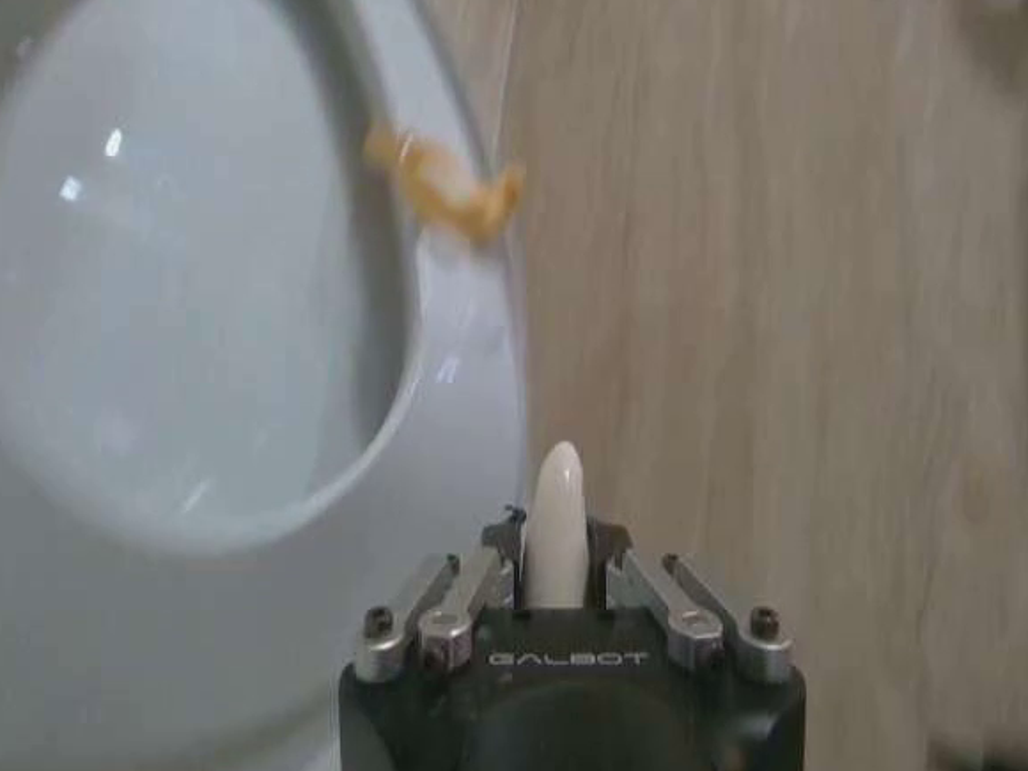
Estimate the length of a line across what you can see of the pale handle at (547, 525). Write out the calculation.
Real size ≈ 2.0 cm
Edge pixels: (525, 525), (585, 525)
Size in pixels = 585 − 525 = 60 px
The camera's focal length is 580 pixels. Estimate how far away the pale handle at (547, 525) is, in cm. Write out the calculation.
Depth = focal length × real size ÷ size in pixels = 580 × 2.0 ÷ 60 = 19.3 cm
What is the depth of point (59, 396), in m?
0.242
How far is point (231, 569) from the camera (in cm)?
22.7
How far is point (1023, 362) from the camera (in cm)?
44.3
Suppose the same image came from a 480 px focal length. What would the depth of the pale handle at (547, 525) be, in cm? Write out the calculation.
Depth = focal length × real size ÷ size in pixels = 480 × 2.0 ÷ 60 = 16.0 cm
